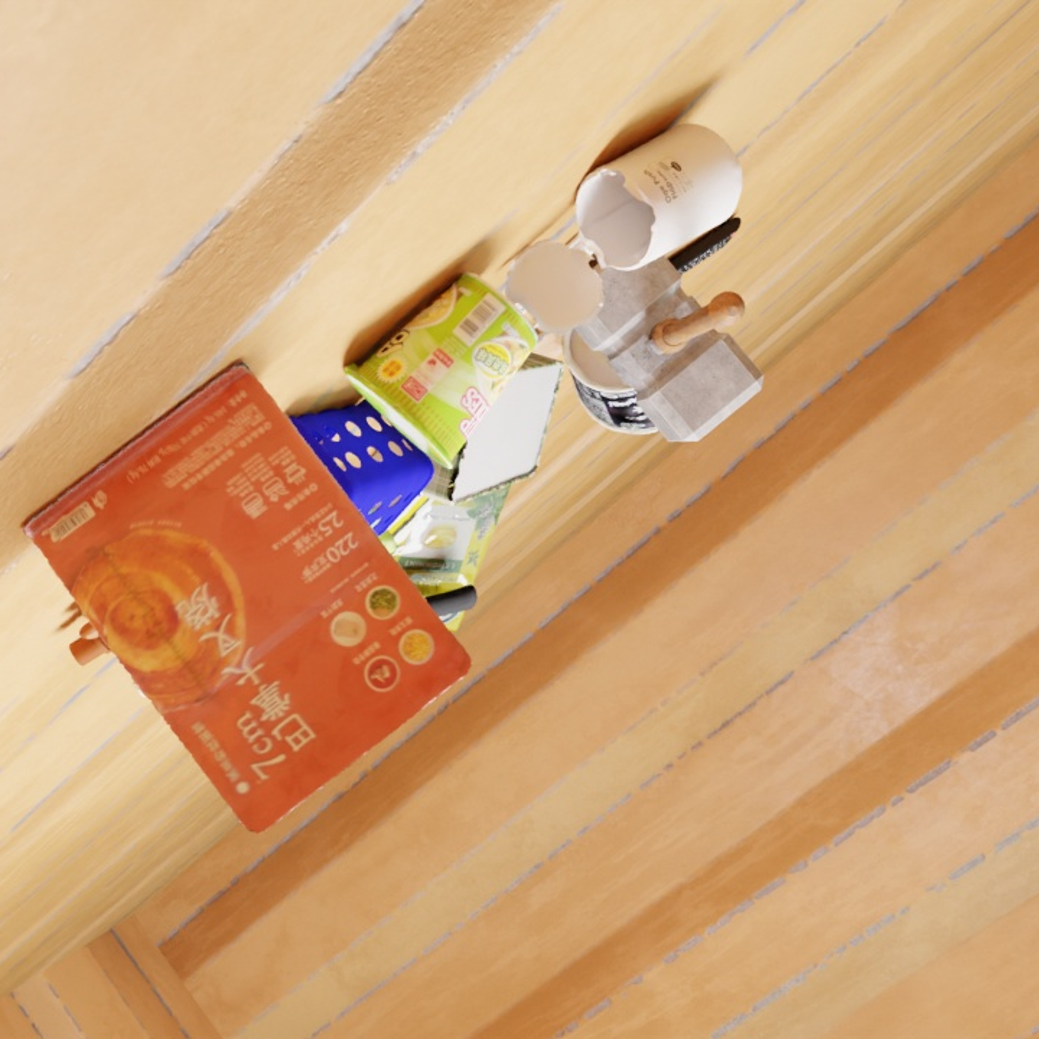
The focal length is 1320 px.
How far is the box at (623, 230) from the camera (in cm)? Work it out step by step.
Edge pixels: (509, 302), (729, 145)
Real span ~ 19.2 cm
Span in pixels = sqrt((729 - 509)**2 + (302 - 145)**2) = 270 px
Distance from the camera = focal length * real span / span in pixels = 1320 * 19.2 / 270 = 93.9 cm
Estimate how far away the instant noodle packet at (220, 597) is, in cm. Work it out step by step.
Edge pixels: (118, 448), (356, 760)
Real span ~ 22.8 cm
Span in pixels = sqrt((356 - 118)**2 + (760 - 448)**2) = 392 px
Distance from the camera = focal length * real span / span in pixels = 1320 * 22.8 / 392 = 76.8 cm
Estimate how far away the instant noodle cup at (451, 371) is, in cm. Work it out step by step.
Edge pixels: (507, 300), (390, 424)
Real span ~ 11.7 cm
Span in pixels = sqrt((507 - 390)**2 + (424 - 300)**2) = 170 px
Distance from the camera = focal length * real span / span in pixels = 1320 * 11.7 / 170 = 90.8 cm
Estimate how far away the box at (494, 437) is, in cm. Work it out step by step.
Edge pixels: (560, 363), (453, 500)
Real span ~ 14.9 cm
Span in pixels = sqrt((560 - 453)**2 + (500 - 363)**2) = 174 px
Distance from the camera = focal length * real span / span in pixels = 1320 * 14.9 / 174 = 113.0 cm
